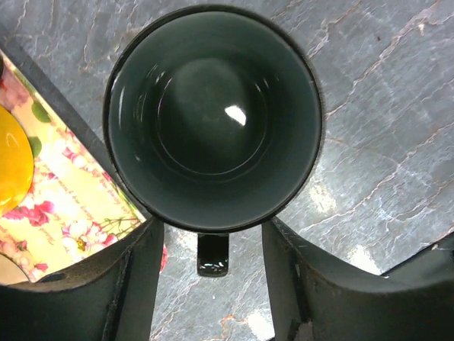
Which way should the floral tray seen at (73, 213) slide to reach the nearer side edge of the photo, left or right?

left

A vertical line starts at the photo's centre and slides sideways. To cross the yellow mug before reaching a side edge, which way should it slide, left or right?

left

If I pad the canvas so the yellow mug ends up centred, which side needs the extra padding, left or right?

left

